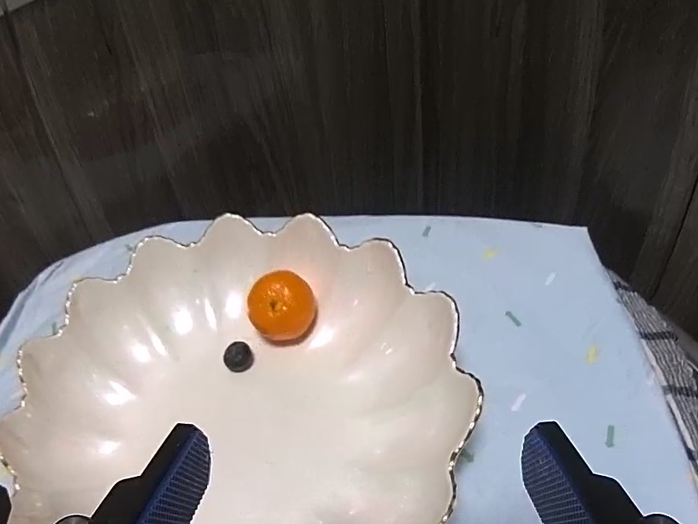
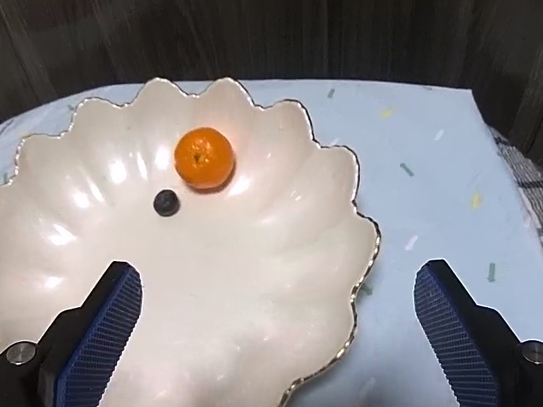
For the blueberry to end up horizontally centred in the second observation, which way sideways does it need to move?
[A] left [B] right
[B]
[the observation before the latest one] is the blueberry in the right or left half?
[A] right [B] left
[B]
